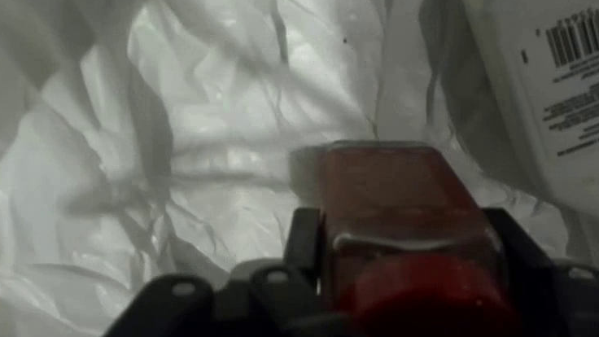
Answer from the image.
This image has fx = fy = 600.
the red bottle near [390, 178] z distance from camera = 17 cm
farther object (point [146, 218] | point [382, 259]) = point [146, 218]
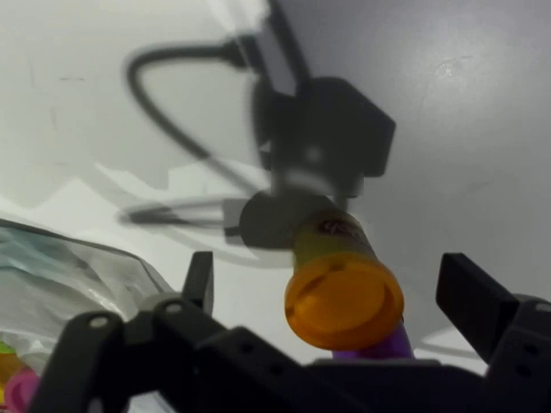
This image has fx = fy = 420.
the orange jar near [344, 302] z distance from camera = 19 cm
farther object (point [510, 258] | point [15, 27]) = point [510, 258]
